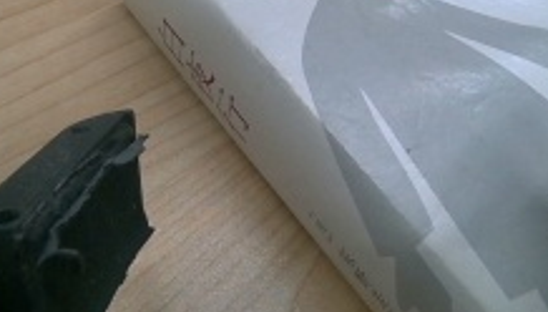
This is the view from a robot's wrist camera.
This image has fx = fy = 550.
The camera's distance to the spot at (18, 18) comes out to 15.8 cm.
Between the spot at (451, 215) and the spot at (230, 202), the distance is 6.0 cm.
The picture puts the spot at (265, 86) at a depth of 11.5 cm.
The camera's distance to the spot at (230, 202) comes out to 13.9 cm.
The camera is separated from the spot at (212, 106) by 13.8 cm.
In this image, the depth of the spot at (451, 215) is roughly 9.6 cm.
